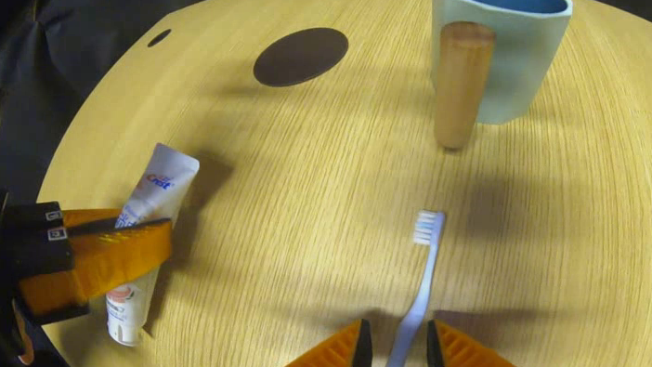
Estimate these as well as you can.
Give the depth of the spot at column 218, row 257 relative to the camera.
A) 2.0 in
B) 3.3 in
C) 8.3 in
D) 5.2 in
C
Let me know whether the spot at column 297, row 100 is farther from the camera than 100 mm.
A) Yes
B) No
A
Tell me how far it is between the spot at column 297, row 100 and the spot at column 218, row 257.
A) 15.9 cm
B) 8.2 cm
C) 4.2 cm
A
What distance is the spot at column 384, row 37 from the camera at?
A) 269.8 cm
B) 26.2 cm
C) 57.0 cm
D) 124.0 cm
B
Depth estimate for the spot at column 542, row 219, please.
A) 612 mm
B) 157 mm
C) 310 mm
B
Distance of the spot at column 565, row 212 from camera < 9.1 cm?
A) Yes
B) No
B
